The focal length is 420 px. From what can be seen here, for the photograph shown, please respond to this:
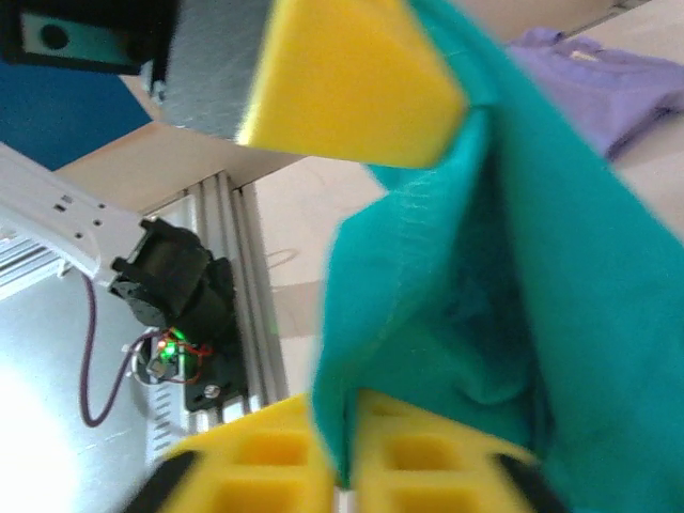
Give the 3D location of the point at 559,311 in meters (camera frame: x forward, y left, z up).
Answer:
(0.090, -0.048, -0.012)

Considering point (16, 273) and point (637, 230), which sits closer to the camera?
point (637, 230)

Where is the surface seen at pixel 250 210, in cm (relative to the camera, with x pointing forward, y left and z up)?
(62.0, 13.2, 6.9)

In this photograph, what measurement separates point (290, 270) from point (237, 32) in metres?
0.44

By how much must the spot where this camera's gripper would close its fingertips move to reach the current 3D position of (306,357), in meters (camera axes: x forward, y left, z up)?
(0.332, 0.036, -0.069)

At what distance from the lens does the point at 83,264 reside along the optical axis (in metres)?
0.36

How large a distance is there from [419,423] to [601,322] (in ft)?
0.16

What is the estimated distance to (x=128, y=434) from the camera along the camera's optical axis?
1.449 feet

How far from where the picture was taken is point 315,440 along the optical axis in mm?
69

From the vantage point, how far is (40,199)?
0.34 m

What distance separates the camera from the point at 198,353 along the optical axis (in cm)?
45.7

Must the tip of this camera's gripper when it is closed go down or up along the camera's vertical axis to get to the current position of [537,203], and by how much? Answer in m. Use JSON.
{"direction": "up", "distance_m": 0.044}

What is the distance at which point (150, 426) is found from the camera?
1.439 ft

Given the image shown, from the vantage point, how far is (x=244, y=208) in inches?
25.13

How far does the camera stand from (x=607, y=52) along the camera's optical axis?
506mm

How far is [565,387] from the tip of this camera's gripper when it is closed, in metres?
0.05

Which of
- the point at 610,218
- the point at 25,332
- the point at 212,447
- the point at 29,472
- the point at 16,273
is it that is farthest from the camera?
the point at 16,273

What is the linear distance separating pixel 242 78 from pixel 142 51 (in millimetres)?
54

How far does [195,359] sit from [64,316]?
0.29 m

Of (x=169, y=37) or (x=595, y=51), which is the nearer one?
(x=169, y=37)

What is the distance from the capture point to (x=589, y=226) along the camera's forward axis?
8.5 cm

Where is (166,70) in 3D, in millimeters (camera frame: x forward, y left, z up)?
(106, 44, 47)

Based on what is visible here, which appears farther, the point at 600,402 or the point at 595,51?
the point at 595,51

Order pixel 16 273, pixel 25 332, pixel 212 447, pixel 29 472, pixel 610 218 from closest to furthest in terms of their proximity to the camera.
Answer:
pixel 212 447 < pixel 610 218 < pixel 29 472 < pixel 25 332 < pixel 16 273

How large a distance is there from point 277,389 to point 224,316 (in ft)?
0.35

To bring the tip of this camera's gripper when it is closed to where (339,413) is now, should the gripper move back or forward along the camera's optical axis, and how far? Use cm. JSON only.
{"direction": "back", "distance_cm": 1.8}

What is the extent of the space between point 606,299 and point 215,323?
41.6 cm
